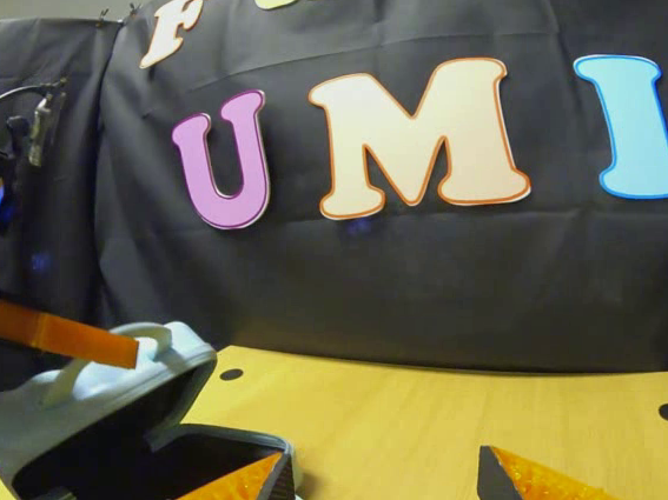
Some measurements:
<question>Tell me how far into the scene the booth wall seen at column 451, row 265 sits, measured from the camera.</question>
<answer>25.6 in</answer>
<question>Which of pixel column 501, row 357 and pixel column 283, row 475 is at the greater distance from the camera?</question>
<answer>pixel column 501, row 357</answer>
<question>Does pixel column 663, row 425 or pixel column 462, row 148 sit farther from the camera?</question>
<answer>pixel column 462, row 148</answer>
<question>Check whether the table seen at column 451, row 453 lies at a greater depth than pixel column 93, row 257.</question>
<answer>no</answer>
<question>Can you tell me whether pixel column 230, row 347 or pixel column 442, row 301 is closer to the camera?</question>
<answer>pixel column 442, row 301</answer>
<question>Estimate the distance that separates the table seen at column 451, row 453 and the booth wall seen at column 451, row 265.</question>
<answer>14.4 in</answer>
